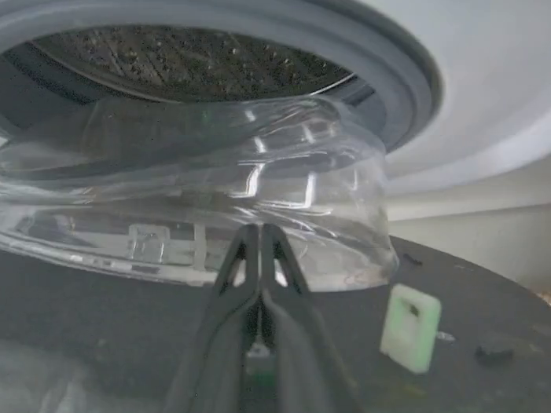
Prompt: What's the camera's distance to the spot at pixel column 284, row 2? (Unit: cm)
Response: Approximately 13.7 cm

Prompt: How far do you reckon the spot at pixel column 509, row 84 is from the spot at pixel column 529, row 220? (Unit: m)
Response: Approximately 0.411 m

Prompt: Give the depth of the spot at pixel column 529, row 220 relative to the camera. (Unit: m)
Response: Approximately 0.526 m

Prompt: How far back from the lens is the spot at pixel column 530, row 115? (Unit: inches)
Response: Approximately 8.6 in

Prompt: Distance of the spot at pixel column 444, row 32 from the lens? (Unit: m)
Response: Approximately 0.153 m

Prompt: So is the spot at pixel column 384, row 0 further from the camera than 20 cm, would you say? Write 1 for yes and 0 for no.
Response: 0

